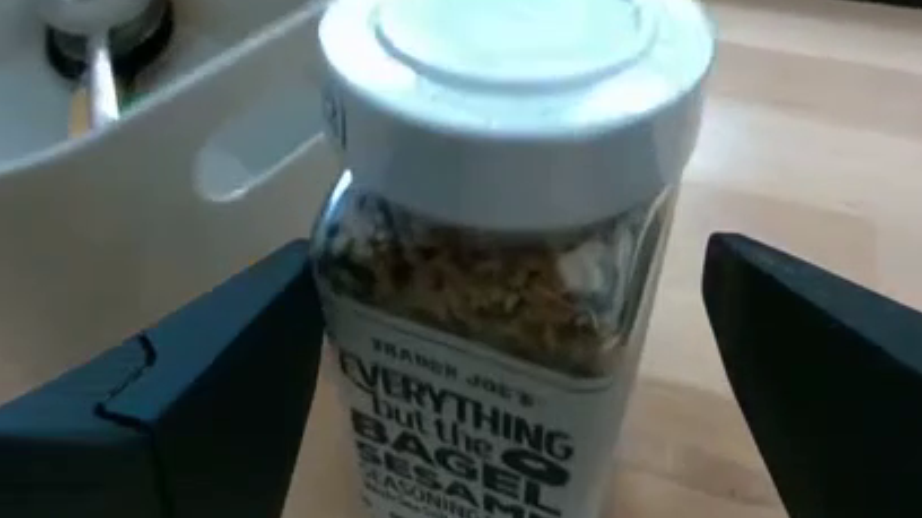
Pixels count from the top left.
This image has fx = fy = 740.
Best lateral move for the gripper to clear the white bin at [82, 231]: right.
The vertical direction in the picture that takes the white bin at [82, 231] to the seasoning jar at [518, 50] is up.
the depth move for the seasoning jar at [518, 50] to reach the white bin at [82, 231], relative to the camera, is farther
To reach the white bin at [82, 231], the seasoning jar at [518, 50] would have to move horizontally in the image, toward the left.
